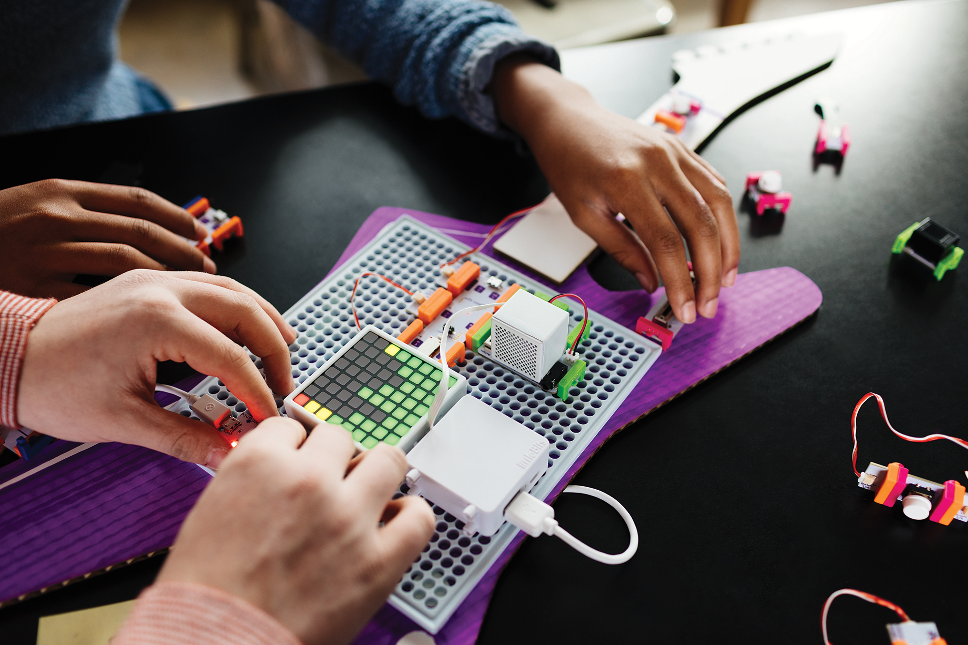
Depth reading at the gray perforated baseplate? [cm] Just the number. 35
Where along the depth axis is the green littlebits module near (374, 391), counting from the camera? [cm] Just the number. 32
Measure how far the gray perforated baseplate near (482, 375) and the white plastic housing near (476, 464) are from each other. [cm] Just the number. 6
